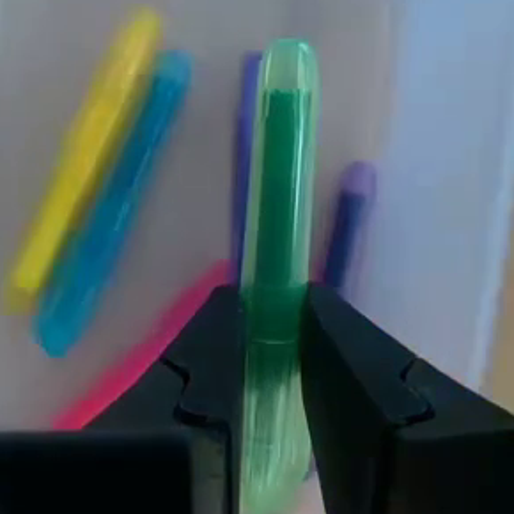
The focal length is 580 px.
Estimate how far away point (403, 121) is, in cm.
16.6
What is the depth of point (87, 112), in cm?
15.7
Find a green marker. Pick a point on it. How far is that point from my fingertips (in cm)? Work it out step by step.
Where the fingertips would meet: at (272, 309), depth ≈ 10.9 cm
Green marker: at (277, 220), depth ≈ 9.7 cm
Forward = object depth − fingertip depth = 9.7 − 10.9 = -1.2 cm
Right of the fingertips ≈ 0.0 cm
Down from the fingertips ≈ -1.7 cm
Straight-line distance = √(forward² + right² + down²) = √((-1.2)² + 0.0² + (-1.7)²) = 2.1 cm
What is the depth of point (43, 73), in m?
0.163
